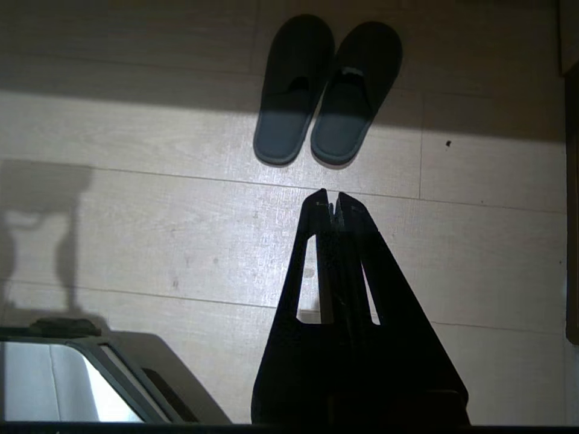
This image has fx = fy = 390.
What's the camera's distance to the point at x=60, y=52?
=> 704 mm
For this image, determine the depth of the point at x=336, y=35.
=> 701 mm
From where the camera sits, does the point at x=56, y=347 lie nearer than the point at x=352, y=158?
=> yes
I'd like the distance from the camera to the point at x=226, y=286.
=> 622 mm
